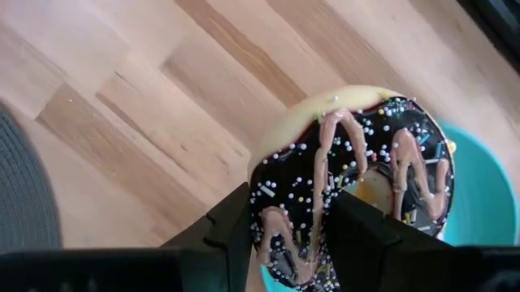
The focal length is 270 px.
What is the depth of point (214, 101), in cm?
19.7
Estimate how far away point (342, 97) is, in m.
0.087
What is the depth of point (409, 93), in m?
0.201
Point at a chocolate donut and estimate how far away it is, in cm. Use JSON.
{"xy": [345, 182], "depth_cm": 8.6}
